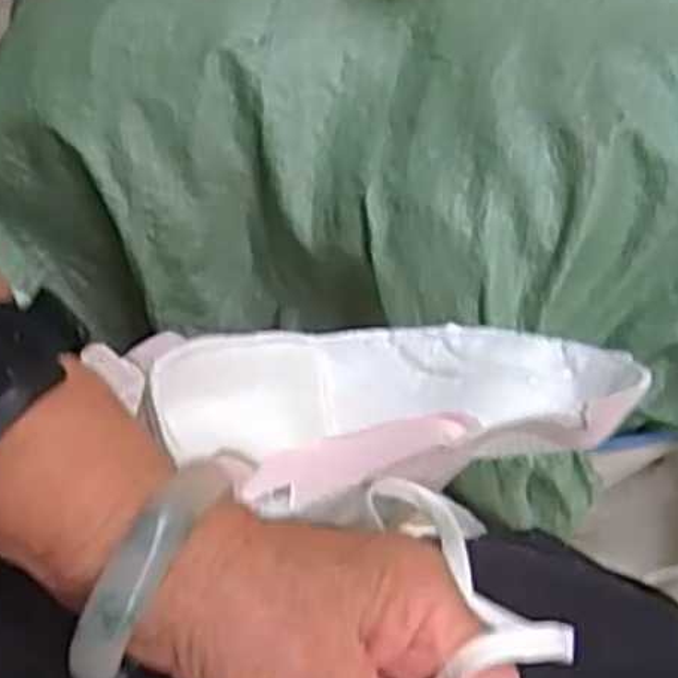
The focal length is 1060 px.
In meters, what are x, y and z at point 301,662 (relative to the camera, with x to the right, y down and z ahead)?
(-0.009, 0.078, 0.251)

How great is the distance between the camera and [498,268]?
0.652 m

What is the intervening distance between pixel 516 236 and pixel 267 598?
0.439 m

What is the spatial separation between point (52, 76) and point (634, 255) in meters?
0.420

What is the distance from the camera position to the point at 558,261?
0.645m

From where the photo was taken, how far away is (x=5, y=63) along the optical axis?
30.95 inches

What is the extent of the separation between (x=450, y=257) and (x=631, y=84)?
15.2cm

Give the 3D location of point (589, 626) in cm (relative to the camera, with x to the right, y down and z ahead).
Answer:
(8.8, 10.2, 36.9)

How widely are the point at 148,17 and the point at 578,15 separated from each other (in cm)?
29.3

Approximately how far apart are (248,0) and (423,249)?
0.234 meters

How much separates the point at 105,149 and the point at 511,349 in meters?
0.359

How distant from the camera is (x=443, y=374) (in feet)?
1.734

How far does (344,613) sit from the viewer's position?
0.839 feet

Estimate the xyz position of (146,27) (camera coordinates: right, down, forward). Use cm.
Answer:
(-13.4, -21.6, 75.2)

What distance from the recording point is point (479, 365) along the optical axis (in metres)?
0.519

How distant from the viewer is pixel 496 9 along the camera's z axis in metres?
0.721

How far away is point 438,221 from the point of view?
65.2cm

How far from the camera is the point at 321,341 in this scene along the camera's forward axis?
54.6 centimetres
